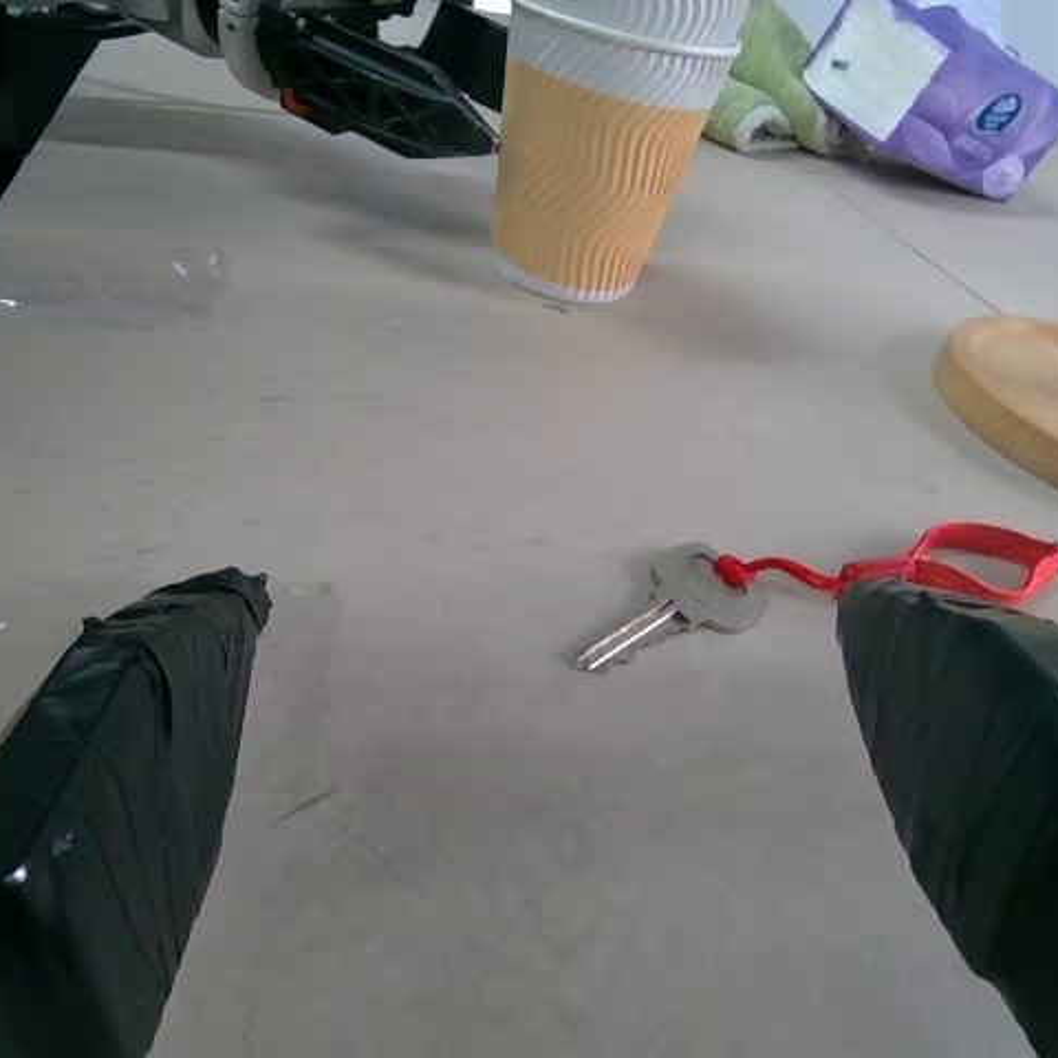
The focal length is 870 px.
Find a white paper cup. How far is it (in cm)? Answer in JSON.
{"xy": [607, 104], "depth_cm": 25.7}
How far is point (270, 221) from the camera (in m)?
0.31
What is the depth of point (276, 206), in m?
0.33
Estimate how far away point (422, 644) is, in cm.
17.1
